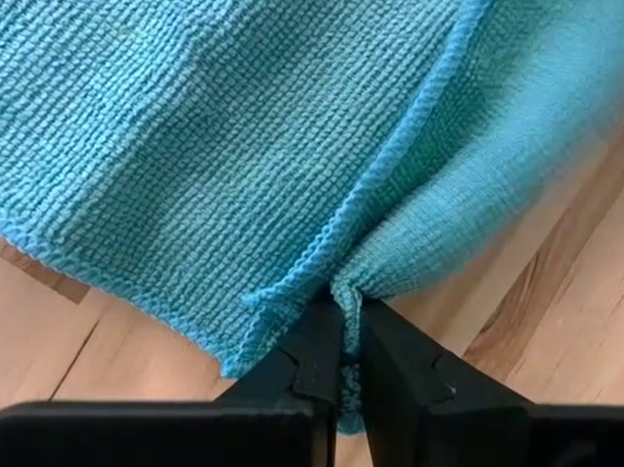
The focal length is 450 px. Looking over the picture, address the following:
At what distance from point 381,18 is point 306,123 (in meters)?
0.03

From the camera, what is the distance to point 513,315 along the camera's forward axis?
0.11 metres

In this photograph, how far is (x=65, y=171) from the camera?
0.09 metres

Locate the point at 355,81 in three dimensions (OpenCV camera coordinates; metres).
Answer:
(0.010, -0.034, 0.100)

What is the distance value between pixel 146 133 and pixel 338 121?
0.135 feet

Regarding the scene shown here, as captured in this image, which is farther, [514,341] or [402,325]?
[514,341]

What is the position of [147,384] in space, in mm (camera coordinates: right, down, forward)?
(-38, 35, 101)

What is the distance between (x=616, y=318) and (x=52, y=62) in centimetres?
14.5

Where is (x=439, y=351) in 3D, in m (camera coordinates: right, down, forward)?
(0.021, 0.020, 0.074)

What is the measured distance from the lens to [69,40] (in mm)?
92

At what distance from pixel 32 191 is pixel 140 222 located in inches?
0.84

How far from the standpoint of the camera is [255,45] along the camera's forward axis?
9.5cm

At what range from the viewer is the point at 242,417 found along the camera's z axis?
0.114ft

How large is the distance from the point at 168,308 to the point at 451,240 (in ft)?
0.21

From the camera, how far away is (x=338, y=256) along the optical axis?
100mm

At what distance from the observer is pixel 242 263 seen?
99 millimetres

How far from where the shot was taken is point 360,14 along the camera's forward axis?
0.326 feet

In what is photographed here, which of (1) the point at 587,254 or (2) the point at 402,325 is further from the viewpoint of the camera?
(1) the point at 587,254

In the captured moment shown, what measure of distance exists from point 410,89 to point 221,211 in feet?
0.17

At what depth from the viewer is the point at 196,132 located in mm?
96
